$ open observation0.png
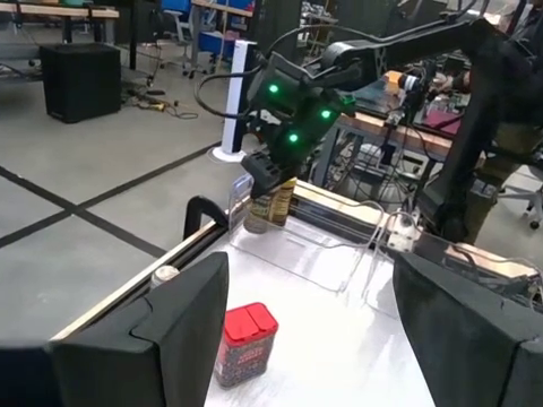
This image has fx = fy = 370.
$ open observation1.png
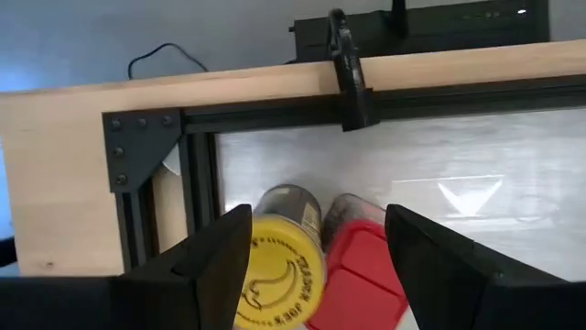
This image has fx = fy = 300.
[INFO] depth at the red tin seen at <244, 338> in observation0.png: 0.40 m
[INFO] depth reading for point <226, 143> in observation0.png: 3.23 m
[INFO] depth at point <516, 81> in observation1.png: 0.20 m
